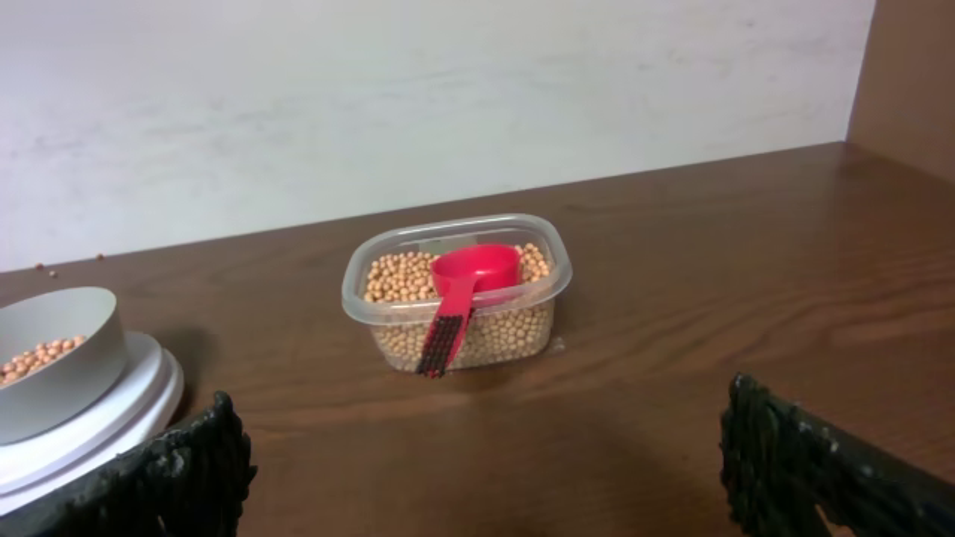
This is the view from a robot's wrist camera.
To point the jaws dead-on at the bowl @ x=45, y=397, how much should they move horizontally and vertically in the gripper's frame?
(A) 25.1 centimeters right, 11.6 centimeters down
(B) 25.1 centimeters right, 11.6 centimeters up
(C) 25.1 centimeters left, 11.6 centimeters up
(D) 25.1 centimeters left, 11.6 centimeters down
(D)
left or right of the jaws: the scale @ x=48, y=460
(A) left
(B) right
(A)
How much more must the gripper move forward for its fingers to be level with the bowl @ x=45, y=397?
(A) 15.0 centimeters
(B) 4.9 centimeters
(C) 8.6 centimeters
(A)
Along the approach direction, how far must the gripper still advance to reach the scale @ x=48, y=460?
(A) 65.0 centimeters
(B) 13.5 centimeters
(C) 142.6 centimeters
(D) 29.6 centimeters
(B)
